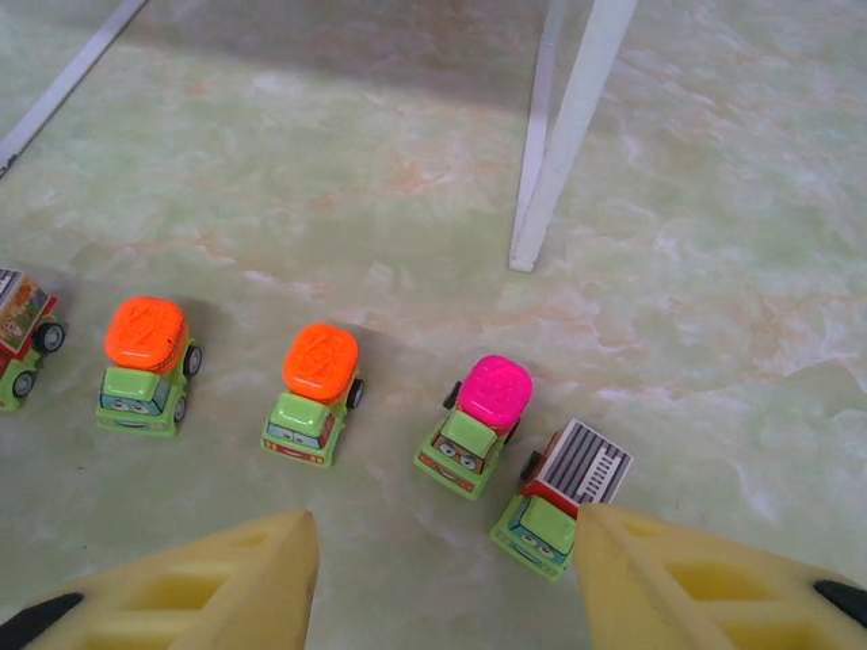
1. In the camera image, which way does the gripper travel when it goes straight from the pink-topped car at pixel (x=458, y=454) over to the orange-topped car at pixel (x=305, y=423): left or right?
left
2. From the camera's perspective, is 'to the right of the orange-topped car at pixel (x=305, y=423)' a wrong description of where the pink-topped car at pixel (x=458, y=454) is?
no
